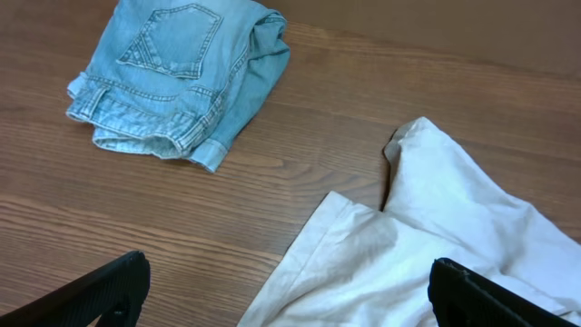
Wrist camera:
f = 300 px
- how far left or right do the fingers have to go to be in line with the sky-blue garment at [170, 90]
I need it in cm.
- 16.1 centimeters to the left
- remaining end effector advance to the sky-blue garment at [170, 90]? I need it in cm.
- 32.3 centimeters
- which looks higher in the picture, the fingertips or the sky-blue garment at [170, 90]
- the sky-blue garment at [170, 90]
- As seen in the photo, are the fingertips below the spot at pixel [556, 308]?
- no
